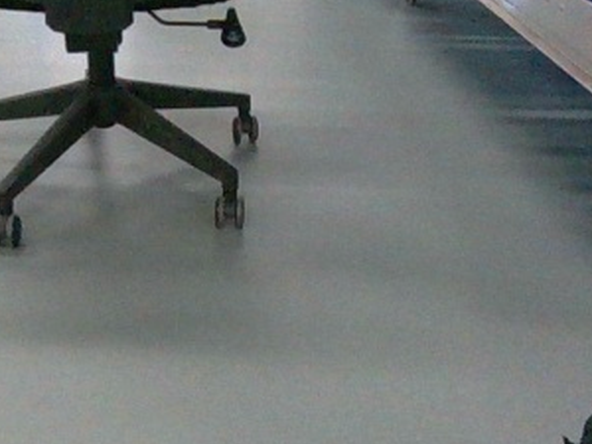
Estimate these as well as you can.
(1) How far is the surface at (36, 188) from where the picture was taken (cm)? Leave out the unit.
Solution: 142.8
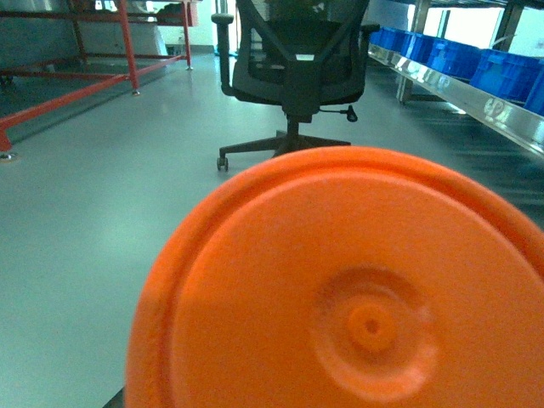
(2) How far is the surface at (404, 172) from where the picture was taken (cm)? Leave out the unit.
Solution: 8.2
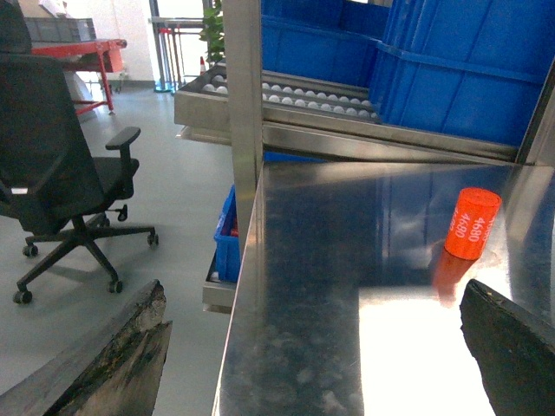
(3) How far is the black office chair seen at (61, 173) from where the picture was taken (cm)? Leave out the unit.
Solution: 130.5
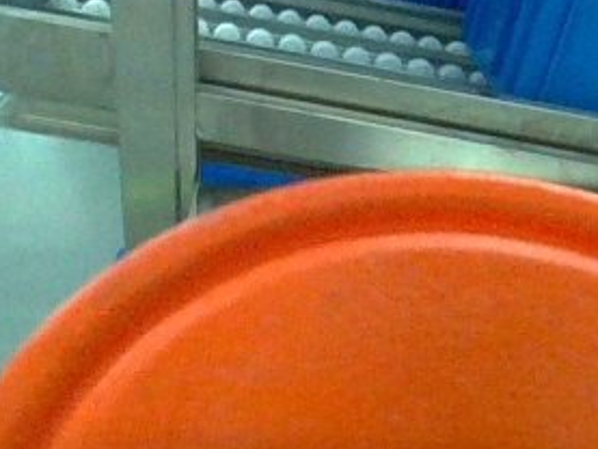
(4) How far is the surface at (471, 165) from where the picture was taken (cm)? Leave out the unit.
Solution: 77.2
